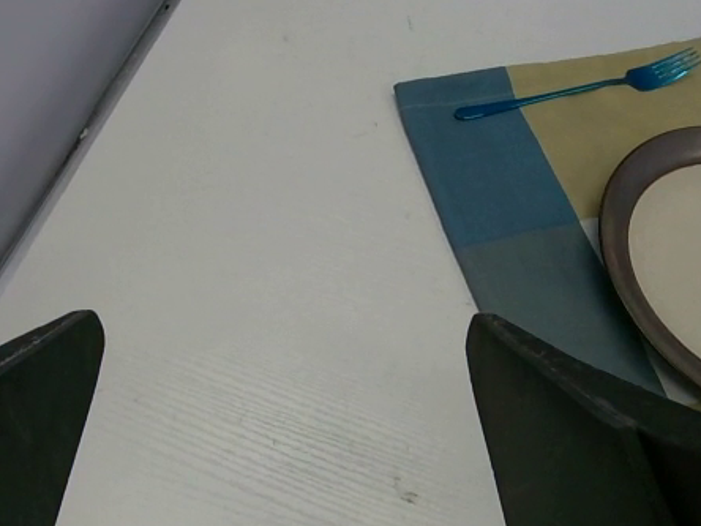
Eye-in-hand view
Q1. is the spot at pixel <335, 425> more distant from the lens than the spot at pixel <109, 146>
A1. No

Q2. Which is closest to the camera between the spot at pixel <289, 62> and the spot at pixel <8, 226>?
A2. spot at pixel <8, 226>

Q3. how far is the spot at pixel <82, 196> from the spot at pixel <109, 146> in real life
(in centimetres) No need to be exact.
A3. 5

